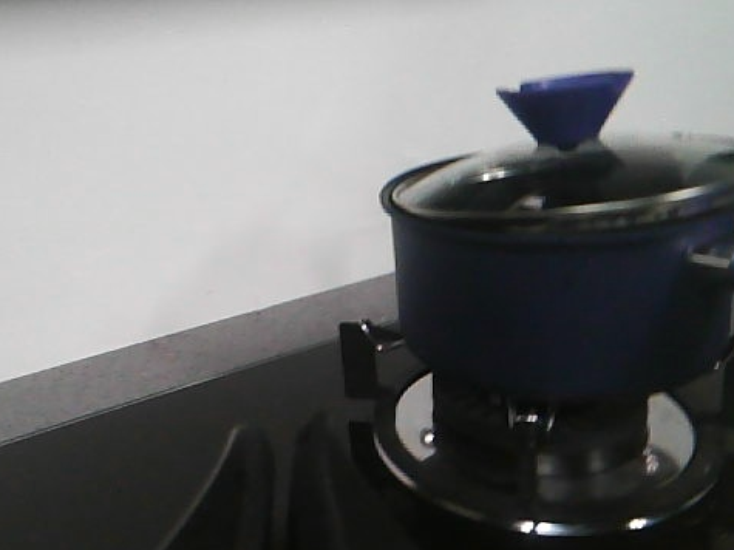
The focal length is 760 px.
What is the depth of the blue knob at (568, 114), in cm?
34.4
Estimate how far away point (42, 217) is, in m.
0.539
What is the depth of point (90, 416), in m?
0.496
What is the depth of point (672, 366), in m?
0.321
